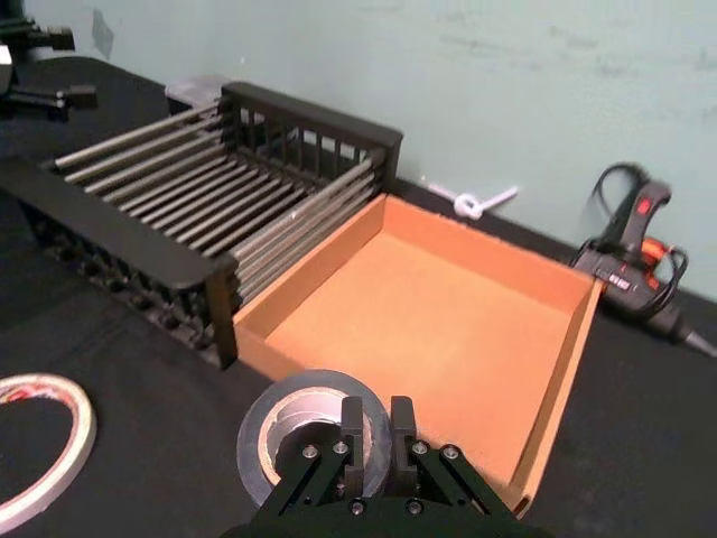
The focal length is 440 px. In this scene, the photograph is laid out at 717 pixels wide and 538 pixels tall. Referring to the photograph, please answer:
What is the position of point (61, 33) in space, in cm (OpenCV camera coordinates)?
(-26.7, -21.6, 38.9)

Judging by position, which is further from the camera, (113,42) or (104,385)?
(113,42)

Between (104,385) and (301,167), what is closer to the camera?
(104,385)

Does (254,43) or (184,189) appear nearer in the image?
(184,189)

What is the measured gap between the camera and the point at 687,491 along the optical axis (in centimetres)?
26.1

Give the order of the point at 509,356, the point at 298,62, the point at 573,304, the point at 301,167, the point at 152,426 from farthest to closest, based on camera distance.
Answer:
the point at 298,62, the point at 301,167, the point at 573,304, the point at 509,356, the point at 152,426

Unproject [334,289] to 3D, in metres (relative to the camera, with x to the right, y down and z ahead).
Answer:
(-0.022, 0.012, 0.369)

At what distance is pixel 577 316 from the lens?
33.9 cm

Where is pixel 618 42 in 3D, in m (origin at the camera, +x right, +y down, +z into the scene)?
(0.200, -0.181, 0.339)

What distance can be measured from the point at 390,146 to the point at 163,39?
0.491 meters

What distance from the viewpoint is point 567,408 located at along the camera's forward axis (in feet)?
0.981

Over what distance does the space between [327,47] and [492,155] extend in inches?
8.87

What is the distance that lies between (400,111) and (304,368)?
33.2cm

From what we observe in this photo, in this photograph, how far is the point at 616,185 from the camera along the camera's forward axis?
1.284 feet

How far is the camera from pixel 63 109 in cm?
34.9

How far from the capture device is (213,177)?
475mm

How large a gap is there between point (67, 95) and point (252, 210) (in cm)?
17.2

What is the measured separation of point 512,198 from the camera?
45.8 cm

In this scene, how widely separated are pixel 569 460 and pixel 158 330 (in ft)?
0.965

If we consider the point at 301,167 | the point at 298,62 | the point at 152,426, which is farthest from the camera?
the point at 298,62

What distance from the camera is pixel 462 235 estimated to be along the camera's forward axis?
38.7 centimetres

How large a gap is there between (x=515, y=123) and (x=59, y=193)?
0.381 meters

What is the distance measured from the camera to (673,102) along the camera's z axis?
0.338 metres
